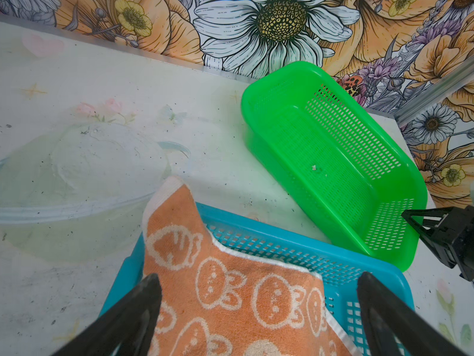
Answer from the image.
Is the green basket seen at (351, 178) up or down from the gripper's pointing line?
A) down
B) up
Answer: A
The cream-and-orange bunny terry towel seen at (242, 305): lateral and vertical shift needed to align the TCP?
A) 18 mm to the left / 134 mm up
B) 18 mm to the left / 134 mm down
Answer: B
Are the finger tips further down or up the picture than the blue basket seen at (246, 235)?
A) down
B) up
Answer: A
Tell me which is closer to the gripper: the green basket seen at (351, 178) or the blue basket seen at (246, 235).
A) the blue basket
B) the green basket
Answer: A
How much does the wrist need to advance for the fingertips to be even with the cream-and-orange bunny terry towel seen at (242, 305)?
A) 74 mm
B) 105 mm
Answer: A
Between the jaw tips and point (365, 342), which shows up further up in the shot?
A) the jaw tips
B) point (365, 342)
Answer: A
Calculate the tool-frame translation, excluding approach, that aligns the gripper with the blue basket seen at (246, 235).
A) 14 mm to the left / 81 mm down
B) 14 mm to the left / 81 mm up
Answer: A
